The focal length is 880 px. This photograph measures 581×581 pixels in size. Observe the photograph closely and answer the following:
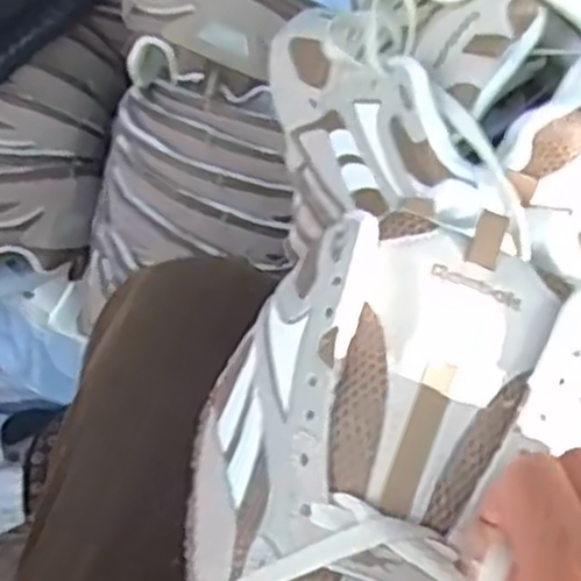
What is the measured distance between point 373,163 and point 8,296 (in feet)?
1.756

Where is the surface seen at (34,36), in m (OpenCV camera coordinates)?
(-0.216, -0.216, 0.765)

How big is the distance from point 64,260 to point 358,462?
1.846ft

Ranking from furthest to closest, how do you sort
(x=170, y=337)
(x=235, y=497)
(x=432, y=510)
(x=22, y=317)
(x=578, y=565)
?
1. (x=22, y=317)
2. (x=170, y=337)
3. (x=235, y=497)
4. (x=432, y=510)
5. (x=578, y=565)

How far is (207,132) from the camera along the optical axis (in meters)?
0.750

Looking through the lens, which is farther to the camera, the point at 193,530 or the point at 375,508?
the point at 193,530

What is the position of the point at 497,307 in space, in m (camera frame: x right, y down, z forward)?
(0.073, 0.006, 0.308)

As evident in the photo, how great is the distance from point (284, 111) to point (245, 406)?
23.7 centimetres

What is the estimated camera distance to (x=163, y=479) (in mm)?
388

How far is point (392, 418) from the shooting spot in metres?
0.300

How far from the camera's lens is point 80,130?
2.644ft

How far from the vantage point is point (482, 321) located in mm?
306

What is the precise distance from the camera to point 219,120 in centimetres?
75.5

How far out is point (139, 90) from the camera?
796 mm

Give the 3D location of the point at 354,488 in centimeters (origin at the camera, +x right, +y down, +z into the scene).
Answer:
(2.2, 6.6, 29.9)

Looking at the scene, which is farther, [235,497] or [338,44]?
[338,44]

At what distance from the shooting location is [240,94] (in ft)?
2.466

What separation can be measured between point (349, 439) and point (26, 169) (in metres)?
0.551

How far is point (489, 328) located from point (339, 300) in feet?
0.177

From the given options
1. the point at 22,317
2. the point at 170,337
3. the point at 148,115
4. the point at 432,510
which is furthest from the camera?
the point at 22,317

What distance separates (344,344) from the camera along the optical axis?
0.310 metres

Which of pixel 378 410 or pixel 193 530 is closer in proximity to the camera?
pixel 378 410

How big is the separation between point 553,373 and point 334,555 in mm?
95
